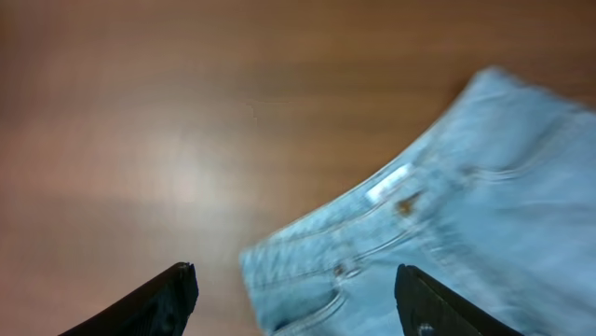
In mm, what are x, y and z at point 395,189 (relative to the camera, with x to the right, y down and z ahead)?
(108, 25, 326)

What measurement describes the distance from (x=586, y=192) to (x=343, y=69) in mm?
275

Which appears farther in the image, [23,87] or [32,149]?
[23,87]

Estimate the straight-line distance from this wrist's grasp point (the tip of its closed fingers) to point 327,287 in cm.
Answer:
23.9

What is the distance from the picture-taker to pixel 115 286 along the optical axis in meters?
0.375

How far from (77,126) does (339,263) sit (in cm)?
44.6

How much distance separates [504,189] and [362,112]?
0.544 feet

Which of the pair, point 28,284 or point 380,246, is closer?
point 380,246

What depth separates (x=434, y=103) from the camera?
1.128 feet

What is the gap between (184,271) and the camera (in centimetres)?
8.8

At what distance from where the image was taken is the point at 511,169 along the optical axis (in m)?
0.299

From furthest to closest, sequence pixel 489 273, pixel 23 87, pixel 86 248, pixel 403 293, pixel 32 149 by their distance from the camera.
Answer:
pixel 23 87
pixel 32 149
pixel 86 248
pixel 489 273
pixel 403 293

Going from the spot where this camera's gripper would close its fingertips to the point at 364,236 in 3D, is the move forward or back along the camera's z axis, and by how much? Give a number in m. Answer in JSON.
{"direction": "forward", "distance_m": 0.225}

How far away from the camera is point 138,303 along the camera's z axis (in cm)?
6.4

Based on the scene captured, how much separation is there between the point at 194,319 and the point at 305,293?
0.134 meters

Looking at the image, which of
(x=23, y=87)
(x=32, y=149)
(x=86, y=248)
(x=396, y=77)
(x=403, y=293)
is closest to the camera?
(x=403, y=293)

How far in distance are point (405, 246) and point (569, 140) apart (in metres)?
0.188

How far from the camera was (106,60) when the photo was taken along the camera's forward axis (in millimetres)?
495

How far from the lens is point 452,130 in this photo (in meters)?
0.328

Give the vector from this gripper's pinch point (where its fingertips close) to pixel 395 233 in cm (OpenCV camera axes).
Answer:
(10.4, 3.4, 21.8)

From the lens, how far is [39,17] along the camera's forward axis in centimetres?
57.3

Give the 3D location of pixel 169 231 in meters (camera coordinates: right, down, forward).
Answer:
(-0.158, 0.080, 0.379)

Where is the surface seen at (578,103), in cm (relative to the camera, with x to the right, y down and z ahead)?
(29.1, -6.5, 30.7)

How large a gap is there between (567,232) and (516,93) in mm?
148

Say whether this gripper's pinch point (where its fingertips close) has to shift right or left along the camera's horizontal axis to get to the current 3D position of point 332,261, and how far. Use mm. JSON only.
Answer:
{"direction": "right", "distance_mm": 40}

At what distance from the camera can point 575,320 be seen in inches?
9.87

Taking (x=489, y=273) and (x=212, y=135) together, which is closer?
(x=489, y=273)
